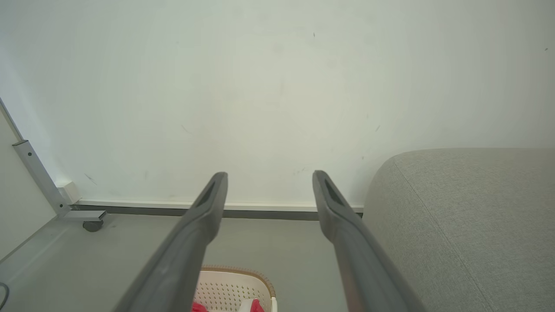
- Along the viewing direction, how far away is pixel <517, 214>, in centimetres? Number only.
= 27.2
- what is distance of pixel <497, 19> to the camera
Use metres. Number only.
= 0.430
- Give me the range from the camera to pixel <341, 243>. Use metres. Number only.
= 0.076
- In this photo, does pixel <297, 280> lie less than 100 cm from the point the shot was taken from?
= yes
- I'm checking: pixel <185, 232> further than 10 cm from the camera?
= no
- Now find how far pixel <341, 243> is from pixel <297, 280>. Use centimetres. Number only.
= 57.4
